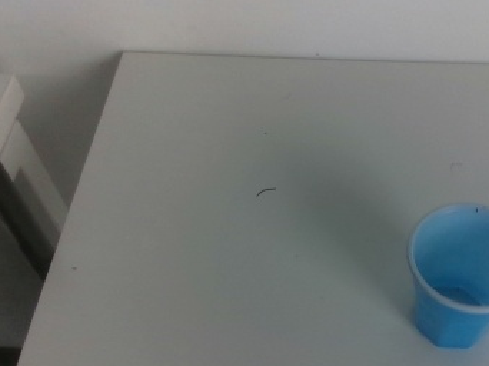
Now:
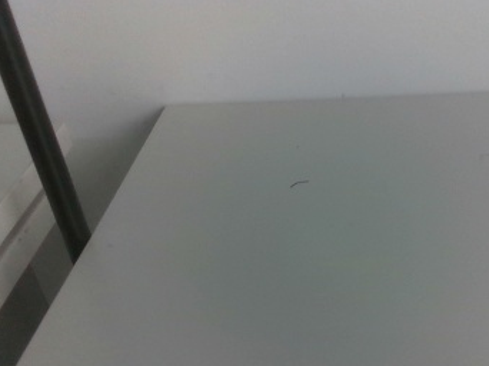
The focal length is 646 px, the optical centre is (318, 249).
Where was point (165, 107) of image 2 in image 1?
[123, 54]
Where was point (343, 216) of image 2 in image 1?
[310, 244]
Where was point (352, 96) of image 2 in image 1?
[327, 55]
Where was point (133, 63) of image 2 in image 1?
[85, 8]
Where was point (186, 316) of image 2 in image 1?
out of view
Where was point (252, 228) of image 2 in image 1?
[218, 253]
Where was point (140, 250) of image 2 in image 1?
[107, 277]
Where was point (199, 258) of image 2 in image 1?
[166, 292]
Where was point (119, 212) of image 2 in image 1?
[82, 218]
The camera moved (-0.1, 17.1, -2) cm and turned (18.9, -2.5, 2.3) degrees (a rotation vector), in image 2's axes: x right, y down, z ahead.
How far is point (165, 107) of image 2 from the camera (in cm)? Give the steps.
Match in image 1: (123, 54)
Lens distortion: small
Without the rotation = (123, 54) rotated by (-18.9, 2.5, -2.3) degrees = (158, 281)
Shift in y = 281 - 107 = 174 px
Pixels from centre = 281 - 249 = 32 px
Depth = (focal length * move down - pixels from centre * move ahead) / shift = (646 * 17.1 - 32 * (-2)) / 174 = (11046.6 - (-64)) / 174 = 11110.6 / 174 = 63.9 cm
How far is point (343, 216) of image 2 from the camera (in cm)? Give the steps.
Match in image 1: (310, 244)
Lens distortion: small
Without the rotation = (310, 244) rotated by (-18.9, 2.5, -2.3) degrees = (343, 464)
Shift in y = 464 - 216 = 248 px
Pixels from centre = 464 - 249 = 215 px
Depth = (focal length * move down - pixels from centre * move ahead) / shift = (646 * 17.1 - 215 * (-2)) / 248 = (11046.6 - (-430)) / 248 = 11476.6 / 248 = 46.3 cm
